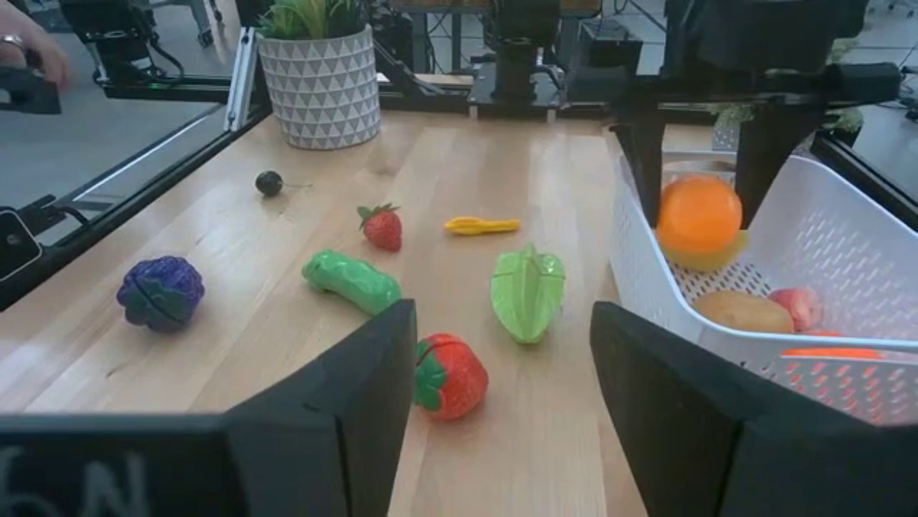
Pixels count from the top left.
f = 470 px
If a sonar at the camera pinged, whose echo would come back first, the tiny dark fruit at [268, 181] or the large strawberry at [451, 374]?
the large strawberry
Is the gripper's horizontal pixel coordinate larger or smaller than the tiny dark fruit at [268, 181]'s, when x is measured from the left edge of the camera image?
larger
Which statement about distance from the camera is false: the large strawberry at [451, 374] is nearer or the tiny dark fruit at [268, 181] is nearer?
the tiny dark fruit is nearer
Assuming x increases rightward, does the tiny dark fruit at [268, 181] have a larger x-coordinate than the image's centre pixel?
no
Turned upside down, would this picture show the green pod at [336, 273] on the gripper's right?
yes
